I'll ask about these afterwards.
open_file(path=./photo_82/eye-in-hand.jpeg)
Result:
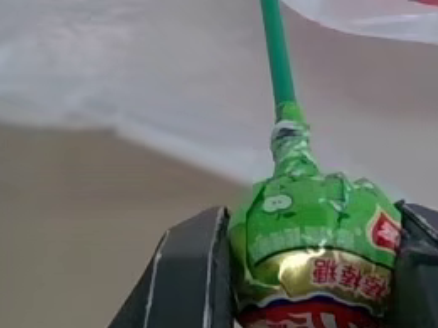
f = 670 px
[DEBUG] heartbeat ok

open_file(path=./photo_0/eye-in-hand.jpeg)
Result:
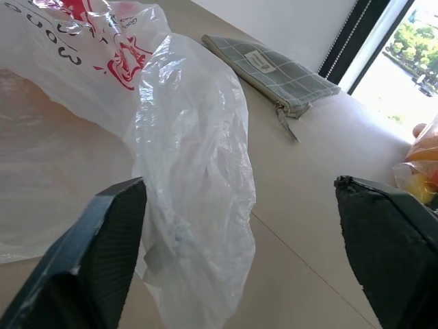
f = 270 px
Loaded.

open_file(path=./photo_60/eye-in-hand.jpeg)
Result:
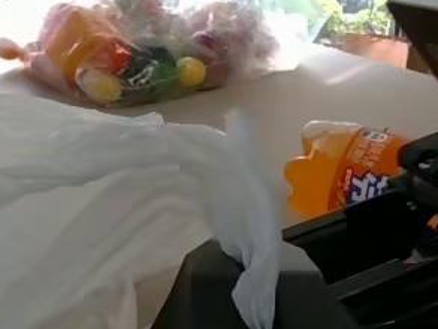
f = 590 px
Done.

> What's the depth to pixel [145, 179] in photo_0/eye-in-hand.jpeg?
9.9 cm
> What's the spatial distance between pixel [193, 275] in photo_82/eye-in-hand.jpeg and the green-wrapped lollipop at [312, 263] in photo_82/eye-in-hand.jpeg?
1.6 cm
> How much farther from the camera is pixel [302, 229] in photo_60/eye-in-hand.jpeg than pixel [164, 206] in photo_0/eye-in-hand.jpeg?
6.1 cm
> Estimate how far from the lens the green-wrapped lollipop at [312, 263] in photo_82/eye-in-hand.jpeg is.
8.2 cm
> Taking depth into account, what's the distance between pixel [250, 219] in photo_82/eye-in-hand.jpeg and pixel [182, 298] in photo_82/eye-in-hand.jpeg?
1.9 cm
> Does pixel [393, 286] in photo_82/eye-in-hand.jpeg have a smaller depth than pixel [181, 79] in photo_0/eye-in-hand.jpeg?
yes
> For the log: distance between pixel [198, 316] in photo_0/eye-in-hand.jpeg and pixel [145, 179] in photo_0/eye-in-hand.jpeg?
5.1 cm
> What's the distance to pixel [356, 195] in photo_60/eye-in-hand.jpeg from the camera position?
30.0 cm
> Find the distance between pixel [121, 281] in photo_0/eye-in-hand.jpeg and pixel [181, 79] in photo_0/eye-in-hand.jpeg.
11.3 cm
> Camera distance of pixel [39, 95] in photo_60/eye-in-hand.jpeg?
52.9 cm
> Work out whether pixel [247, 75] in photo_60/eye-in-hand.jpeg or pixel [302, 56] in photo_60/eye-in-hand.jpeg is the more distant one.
pixel [302, 56] in photo_60/eye-in-hand.jpeg
